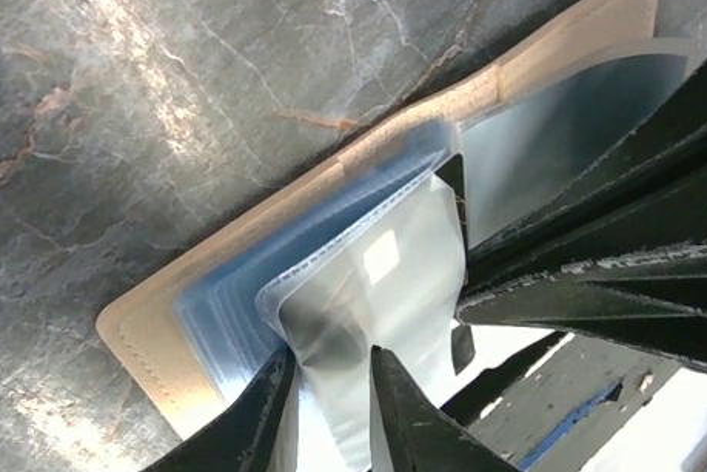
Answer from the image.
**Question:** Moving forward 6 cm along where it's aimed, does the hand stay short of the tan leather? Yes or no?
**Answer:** yes

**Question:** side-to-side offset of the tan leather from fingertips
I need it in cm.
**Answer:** right by 7.1

